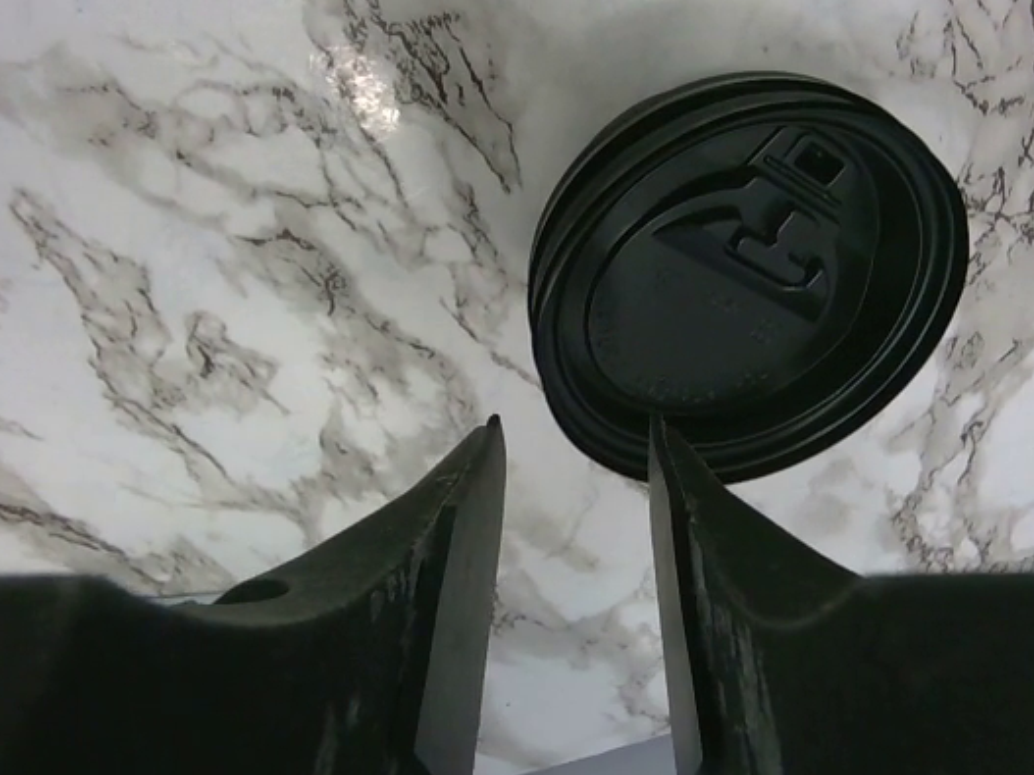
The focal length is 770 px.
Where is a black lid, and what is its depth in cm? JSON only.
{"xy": [750, 254], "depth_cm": 16.0}
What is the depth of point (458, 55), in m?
0.149
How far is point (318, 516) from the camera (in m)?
0.232
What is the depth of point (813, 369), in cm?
18.4
